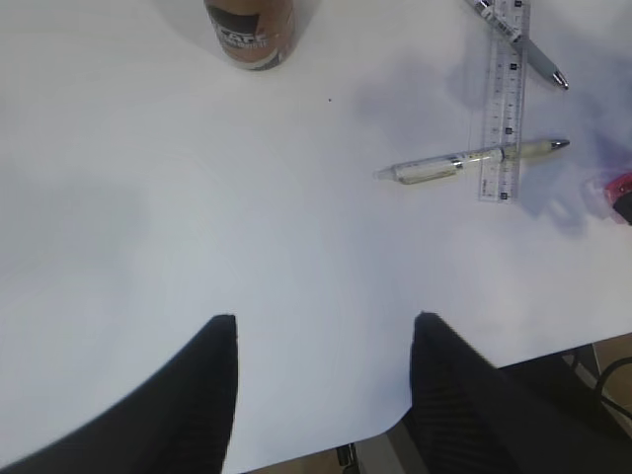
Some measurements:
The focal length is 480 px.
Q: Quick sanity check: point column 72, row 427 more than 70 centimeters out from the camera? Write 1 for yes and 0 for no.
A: 0
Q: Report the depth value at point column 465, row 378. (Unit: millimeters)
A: It's about 87 millimeters away.
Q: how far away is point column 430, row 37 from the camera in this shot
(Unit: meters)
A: It's 0.38 meters away.
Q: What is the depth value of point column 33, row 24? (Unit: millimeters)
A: Maybe 377 millimeters.
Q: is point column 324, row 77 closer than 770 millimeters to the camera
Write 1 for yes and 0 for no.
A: 1
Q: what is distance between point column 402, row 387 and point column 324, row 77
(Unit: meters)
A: Approximately 0.24 meters.
